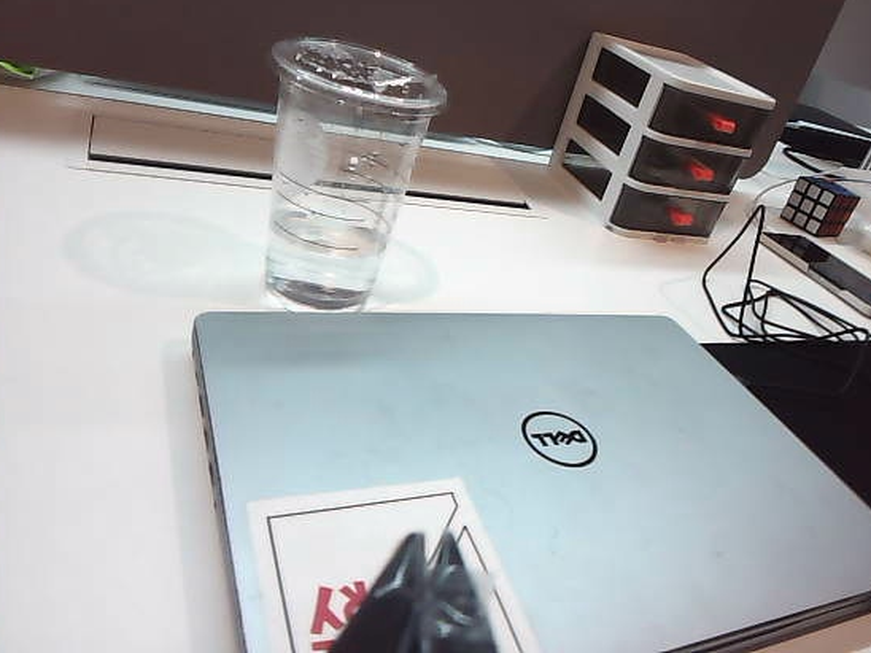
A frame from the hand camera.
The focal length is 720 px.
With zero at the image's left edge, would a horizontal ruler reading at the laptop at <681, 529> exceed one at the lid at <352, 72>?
Yes.

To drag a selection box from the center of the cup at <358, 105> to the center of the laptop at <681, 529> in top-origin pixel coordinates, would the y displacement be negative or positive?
Positive.

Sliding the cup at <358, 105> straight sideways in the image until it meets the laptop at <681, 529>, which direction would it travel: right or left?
Right.

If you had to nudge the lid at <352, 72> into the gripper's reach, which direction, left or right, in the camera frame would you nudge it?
Right.

